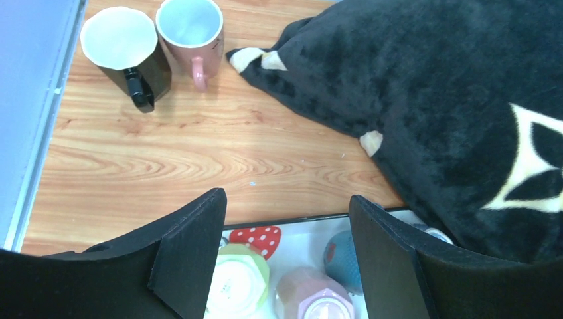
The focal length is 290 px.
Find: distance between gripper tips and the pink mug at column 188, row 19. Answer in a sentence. The separation between the fingertips and the pink mug at column 188, row 19 measures 33.6 centimetres.
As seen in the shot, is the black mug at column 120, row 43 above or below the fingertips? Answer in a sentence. The black mug at column 120, row 43 appears above the fingertips in the shot.
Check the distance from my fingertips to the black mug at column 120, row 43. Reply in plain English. Distance from the fingertips to the black mug at column 120, row 43: 31.8 centimetres.
